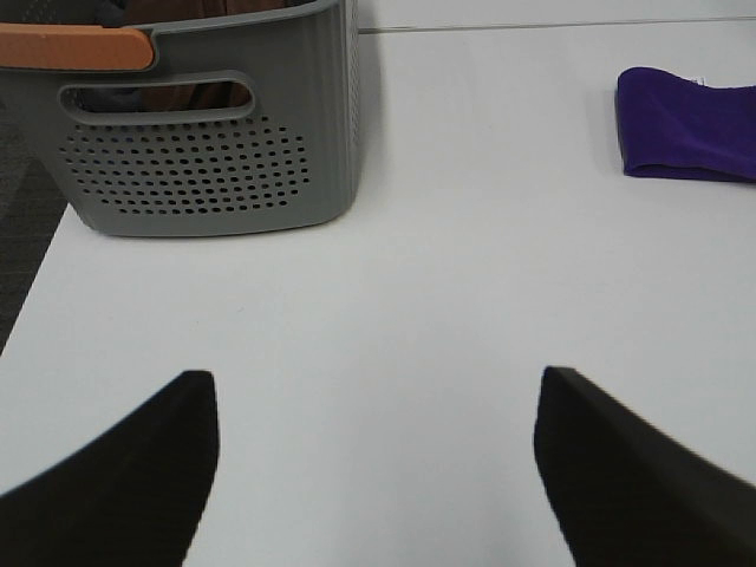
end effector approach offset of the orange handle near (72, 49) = 9.6 inches
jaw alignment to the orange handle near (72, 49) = 6.4 inches left; 2.6 inches up
